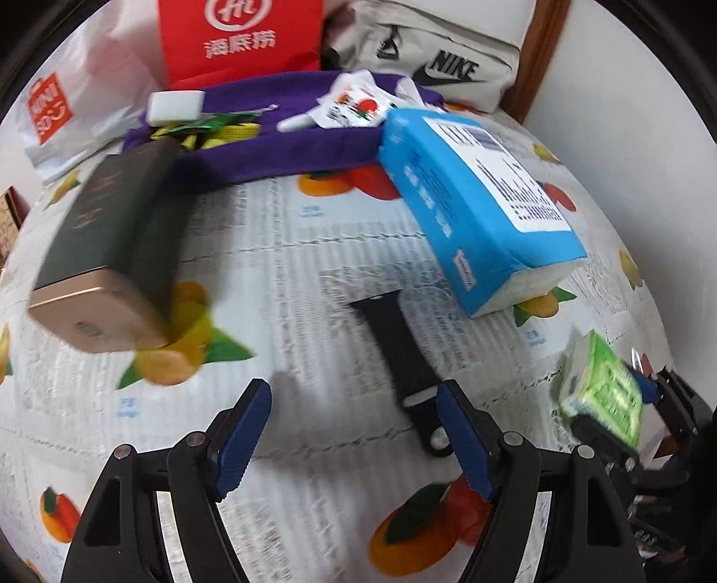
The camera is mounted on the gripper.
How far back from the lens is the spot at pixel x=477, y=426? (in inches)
3.1in
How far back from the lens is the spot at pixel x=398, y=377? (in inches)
5.3in
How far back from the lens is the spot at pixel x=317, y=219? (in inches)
7.0in
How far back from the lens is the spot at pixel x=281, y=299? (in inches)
5.8in
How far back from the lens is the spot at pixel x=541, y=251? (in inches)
4.5in
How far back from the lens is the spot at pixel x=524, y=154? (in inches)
11.8in
